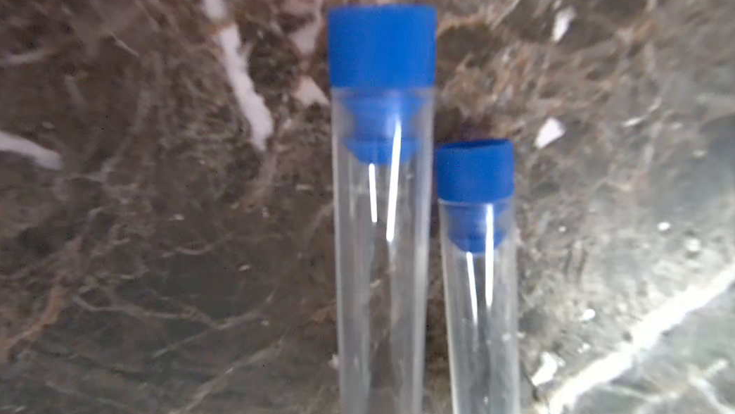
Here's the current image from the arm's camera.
how long is the blue stopper at column 477, row 164 actually, not in the image
Answer:
2.2 cm.
how wide the blue stopper at column 477, row 164 is?
Answer:
1.5 cm.
How far back from the lens is the blue stopper at column 477, row 164?
Answer:
9.2 cm.
